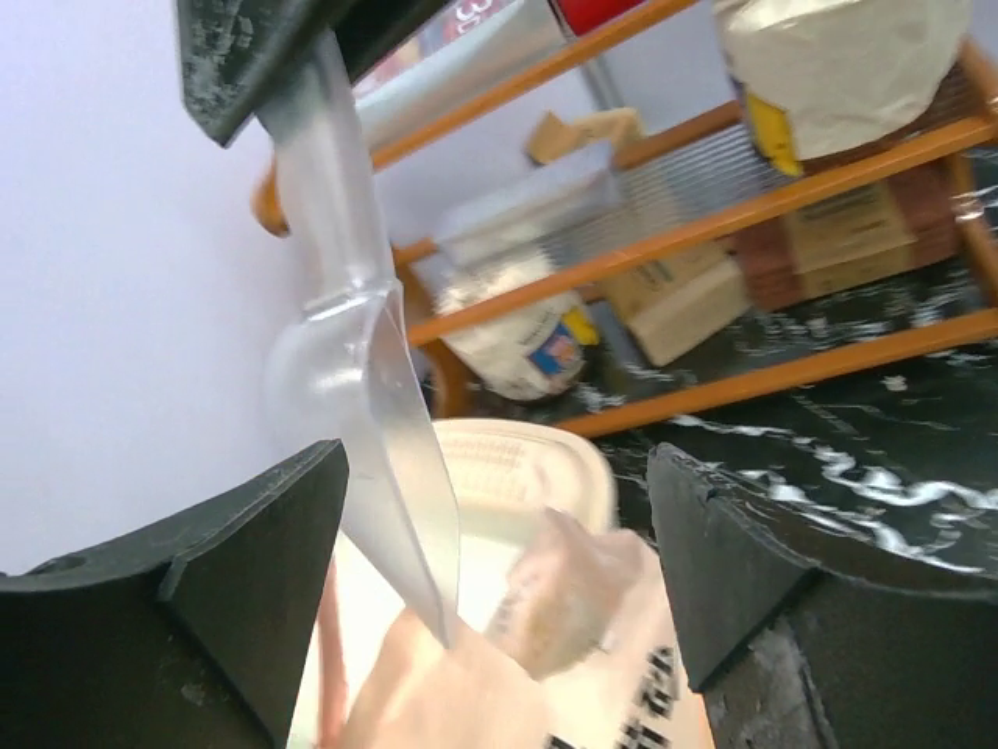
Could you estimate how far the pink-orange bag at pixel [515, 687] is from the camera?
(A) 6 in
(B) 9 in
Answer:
B
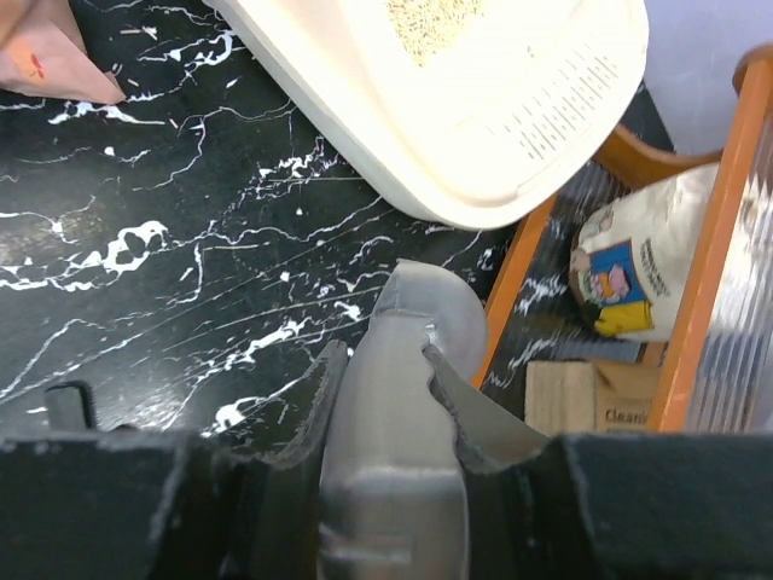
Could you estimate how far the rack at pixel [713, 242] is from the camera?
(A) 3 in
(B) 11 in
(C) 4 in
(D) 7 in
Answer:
B
